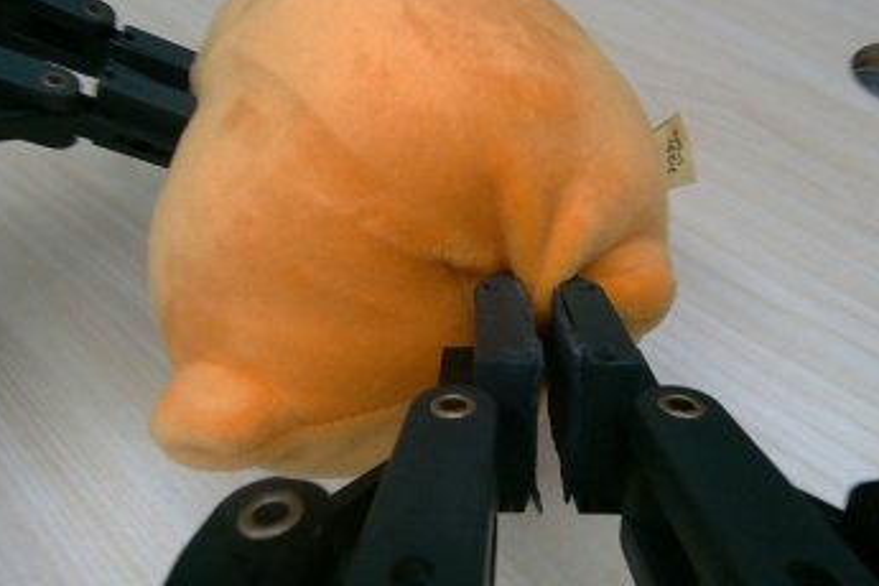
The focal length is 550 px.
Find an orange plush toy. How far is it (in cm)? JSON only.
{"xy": [416, 154], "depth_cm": 10.9}
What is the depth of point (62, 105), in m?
0.13
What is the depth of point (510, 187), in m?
0.10
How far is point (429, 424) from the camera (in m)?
0.07
